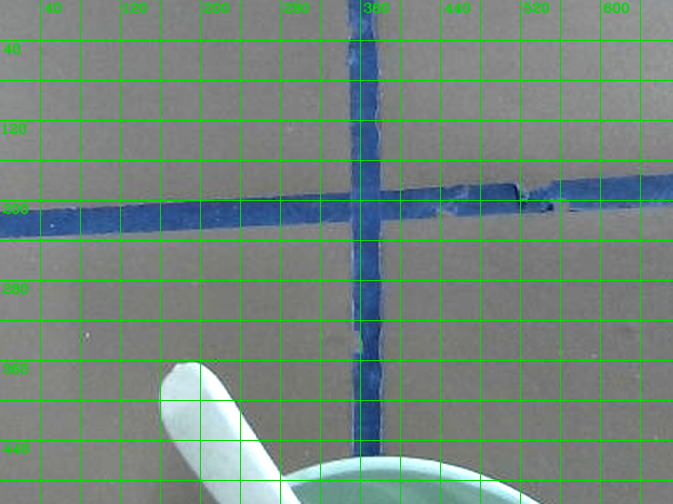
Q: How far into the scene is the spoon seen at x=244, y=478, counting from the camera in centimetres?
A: 20.7 cm.
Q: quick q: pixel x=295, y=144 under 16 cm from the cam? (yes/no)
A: No.
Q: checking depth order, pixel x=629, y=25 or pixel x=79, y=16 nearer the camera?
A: Pixel x=629, y=25.
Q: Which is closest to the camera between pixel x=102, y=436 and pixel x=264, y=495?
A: Pixel x=264, y=495.
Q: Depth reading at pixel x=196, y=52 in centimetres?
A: 28.6 cm.
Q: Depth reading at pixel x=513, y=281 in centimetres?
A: 24.9 cm.
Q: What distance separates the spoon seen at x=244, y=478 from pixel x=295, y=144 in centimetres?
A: 11.5 cm.
